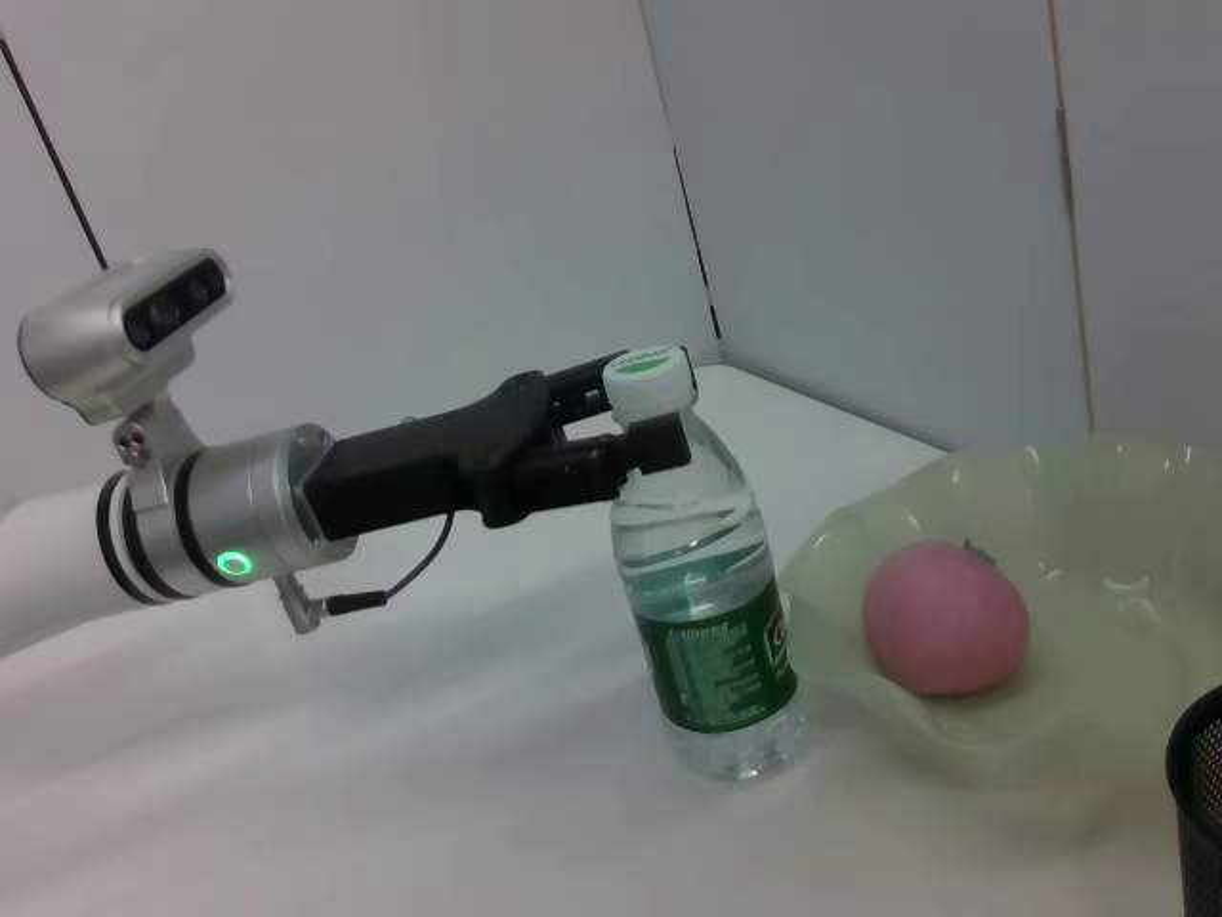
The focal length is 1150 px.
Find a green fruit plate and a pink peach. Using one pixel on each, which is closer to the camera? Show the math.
Green fruit plate: pixel (1089, 505), depth ≈ 52.7 cm
Pink peach: pixel (946, 618), depth ≈ 46.1 cm
Depths: 46.1 < 52.7
Answer: pink peach
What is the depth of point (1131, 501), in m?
0.516
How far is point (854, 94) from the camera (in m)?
0.638
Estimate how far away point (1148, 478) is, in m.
0.512
